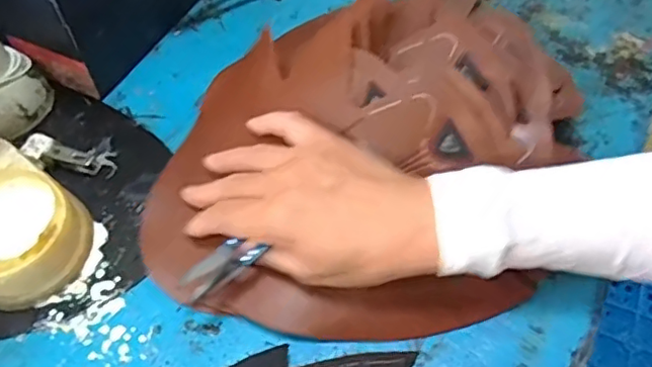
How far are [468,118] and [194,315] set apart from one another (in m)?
0.204

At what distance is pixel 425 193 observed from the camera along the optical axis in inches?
12.83

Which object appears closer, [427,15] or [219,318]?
[219,318]

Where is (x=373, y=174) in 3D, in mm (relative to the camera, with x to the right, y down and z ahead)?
(26, -5, 337)

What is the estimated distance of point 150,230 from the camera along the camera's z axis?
15.33 inches

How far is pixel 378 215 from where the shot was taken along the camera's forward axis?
322 mm

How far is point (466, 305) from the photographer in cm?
35.8

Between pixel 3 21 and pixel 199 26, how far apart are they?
0.492 feet

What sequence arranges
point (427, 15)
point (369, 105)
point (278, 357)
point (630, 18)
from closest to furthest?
point (278, 357), point (369, 105), point (427, 15), point (630, 18)

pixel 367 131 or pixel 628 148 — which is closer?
pixel 367 131

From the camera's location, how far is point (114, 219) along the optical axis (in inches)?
15.87

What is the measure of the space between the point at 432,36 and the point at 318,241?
163 millimetres

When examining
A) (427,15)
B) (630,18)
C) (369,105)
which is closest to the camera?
(369,105)

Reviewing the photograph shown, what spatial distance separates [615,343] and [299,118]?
59.3cm

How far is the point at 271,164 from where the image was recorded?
1.201 ft

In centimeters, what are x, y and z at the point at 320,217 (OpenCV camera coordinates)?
(-0.3, 1.8, 32.4)

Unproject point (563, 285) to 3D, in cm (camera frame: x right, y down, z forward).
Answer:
(14.4, 6.2, 36.5)

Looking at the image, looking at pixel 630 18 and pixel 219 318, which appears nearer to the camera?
pixel 219 318

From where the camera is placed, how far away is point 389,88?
374mm

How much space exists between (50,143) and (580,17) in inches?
17.12

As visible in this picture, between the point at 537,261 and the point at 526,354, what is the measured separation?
65mm

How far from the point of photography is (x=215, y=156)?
1.316 ft

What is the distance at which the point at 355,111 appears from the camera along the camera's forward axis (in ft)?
1.231
